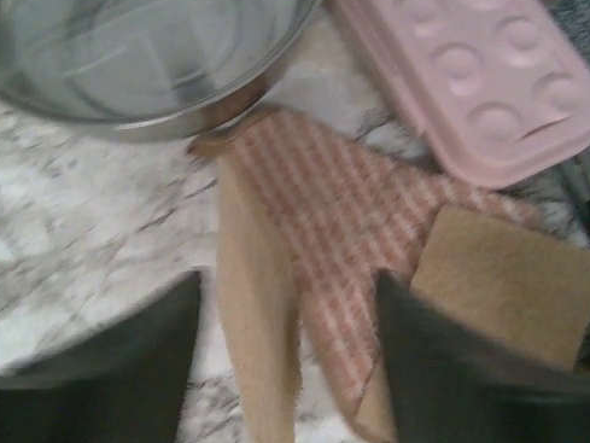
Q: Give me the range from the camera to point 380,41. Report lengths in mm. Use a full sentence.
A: The picture puts point 380,41 at a depth of 324mm.
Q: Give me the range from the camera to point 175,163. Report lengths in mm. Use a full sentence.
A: The picture puts point 175,163 at a depth of 356mm.
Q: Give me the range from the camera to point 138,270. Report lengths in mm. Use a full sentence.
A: The picture puts point 138,270 at a depth of 333mm.
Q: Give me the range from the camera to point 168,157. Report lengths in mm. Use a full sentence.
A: The picture puts point 168,157 at a depth of 357mm.
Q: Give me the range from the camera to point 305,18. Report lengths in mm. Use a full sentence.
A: The picture puts point 305,18 at a depth of 291mm.
